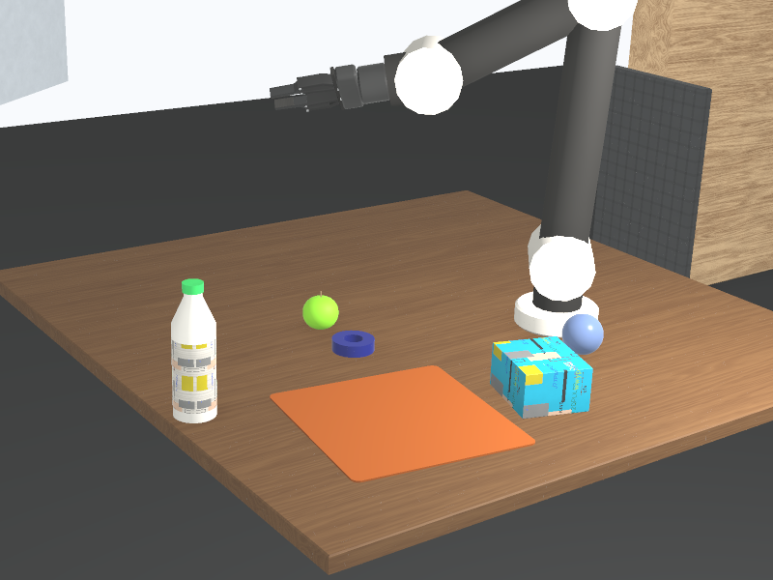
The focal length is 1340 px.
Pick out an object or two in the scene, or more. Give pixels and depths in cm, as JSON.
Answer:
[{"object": "ball", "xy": [583, 333], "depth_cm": 212.2}, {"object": "box", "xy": [540, 377], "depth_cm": 191.4}]

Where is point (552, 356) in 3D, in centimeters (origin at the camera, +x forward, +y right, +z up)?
(197.3, 24.4, -9.8)

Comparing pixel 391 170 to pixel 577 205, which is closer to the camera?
pixel 577 205

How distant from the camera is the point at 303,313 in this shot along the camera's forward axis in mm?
2210

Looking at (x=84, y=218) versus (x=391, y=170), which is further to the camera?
(x=391, y=170)

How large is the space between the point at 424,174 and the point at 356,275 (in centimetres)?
313.9

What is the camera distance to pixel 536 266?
2.194m

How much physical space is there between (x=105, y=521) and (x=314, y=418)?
3.718 feet

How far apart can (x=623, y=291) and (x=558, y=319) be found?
0.282 meters

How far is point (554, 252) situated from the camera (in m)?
2.183

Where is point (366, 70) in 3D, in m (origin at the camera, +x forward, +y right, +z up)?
(2.158, -0.032, 0.354)

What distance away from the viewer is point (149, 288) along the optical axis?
237.7cm

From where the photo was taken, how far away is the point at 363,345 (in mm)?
2117

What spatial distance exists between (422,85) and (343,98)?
14.3cm

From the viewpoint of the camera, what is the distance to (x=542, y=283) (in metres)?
2.203

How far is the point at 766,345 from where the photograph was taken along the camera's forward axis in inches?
87.60

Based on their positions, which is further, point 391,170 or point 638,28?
point 391,170

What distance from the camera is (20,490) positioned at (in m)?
2.983
